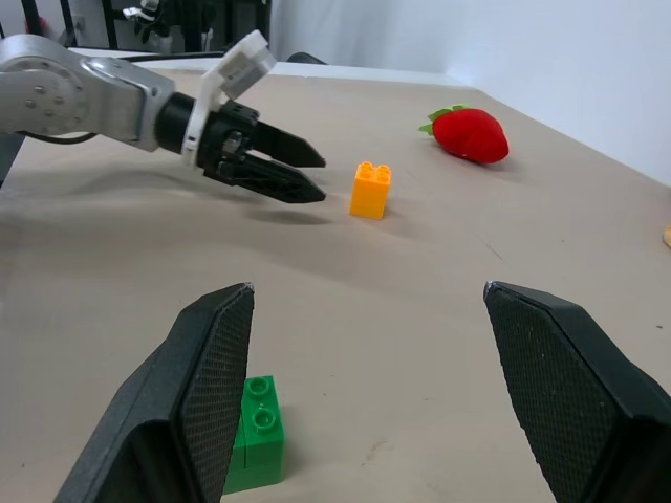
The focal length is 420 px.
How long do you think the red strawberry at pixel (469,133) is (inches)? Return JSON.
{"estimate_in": 3.7}
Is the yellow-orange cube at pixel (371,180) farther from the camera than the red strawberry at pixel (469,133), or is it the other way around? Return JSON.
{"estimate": "red strawberry"}
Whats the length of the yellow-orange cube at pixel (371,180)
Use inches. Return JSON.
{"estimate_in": 1.7}
